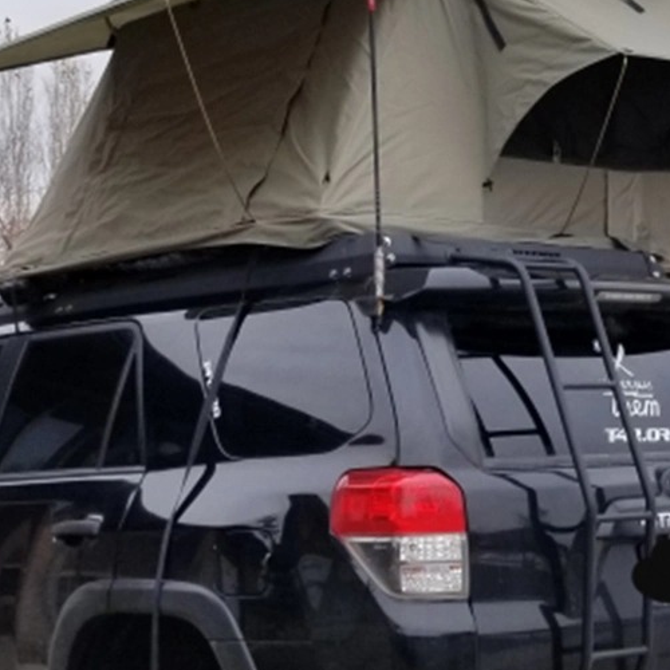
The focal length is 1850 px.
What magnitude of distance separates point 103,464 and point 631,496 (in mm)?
1635

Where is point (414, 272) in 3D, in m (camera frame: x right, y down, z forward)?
(0.21, -0.17, 4.91)

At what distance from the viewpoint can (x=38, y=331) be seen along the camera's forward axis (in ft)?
20.2

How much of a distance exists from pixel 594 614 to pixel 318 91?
5.84ft

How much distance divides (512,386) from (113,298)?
1521 millimetres

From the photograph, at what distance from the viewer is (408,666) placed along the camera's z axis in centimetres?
446

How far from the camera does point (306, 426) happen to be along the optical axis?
196 inches

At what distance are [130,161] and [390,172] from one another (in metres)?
1.18

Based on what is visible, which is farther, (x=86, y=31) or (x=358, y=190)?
(x=86, y=31)

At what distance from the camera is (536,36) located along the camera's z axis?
545 centimetres

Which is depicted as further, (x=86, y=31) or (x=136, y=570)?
(x=86, y=31)

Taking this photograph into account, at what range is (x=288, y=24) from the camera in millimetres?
5655

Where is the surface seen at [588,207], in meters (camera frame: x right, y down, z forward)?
(0.80, -0.40, 5.81)

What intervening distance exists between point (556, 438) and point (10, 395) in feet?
6.77

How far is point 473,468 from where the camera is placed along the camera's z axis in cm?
470

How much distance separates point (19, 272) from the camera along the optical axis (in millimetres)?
6346

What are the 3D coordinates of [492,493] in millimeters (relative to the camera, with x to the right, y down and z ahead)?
(397, 401, 4658)

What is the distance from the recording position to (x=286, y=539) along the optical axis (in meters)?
4.77

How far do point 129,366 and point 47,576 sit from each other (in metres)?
0.69

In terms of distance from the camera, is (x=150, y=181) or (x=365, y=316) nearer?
(x=365, y=316)

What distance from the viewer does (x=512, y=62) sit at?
548cm
